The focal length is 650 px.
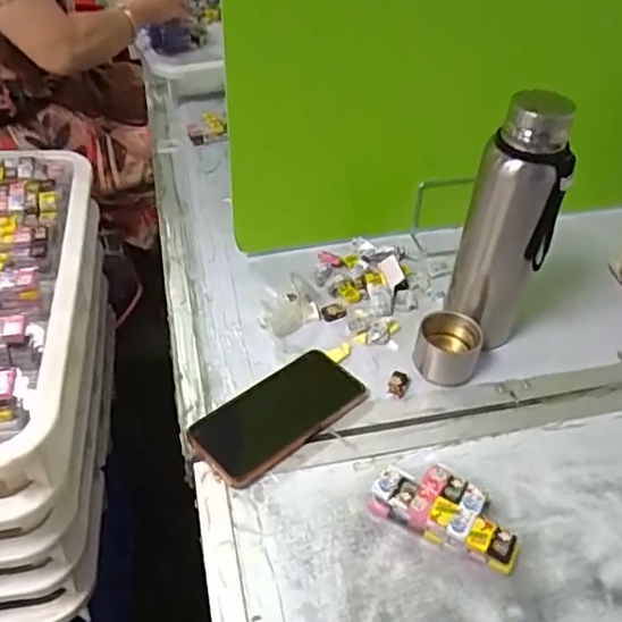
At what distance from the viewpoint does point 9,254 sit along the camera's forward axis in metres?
0.654

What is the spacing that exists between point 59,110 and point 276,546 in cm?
79.0

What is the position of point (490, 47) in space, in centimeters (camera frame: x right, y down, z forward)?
(25.3, -37.2, 91.1)

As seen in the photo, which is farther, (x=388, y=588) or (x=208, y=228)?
(x=208, y=228)

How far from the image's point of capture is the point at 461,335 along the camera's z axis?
0.654m

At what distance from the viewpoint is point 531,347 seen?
2.256 ft

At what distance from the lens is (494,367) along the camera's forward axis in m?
0.668

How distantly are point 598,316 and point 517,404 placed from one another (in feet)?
0.596

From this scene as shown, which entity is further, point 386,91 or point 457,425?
point 386,91

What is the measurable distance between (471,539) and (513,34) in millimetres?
730

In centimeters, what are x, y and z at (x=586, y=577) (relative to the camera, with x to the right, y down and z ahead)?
(21.8, 21.1, 51.2)

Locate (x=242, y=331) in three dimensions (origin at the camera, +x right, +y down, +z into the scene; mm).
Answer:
(-73, 22, 685)

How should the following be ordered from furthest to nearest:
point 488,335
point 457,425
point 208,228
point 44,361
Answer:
point 208,228
point 488,335
point 457,425
point 44,361

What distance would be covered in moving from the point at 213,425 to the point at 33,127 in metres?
0.659

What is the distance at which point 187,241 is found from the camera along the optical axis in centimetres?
78.6

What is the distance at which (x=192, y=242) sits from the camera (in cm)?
78.4

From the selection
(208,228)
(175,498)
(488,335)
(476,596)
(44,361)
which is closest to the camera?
(476,596)

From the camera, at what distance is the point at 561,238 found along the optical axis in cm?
83.7

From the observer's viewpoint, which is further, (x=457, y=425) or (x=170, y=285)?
(x=170, y=285)

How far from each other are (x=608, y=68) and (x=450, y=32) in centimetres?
28.2

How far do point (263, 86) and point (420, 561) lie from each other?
21.48 inches

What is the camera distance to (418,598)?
496 mm

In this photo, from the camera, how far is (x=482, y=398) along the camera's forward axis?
640 mm
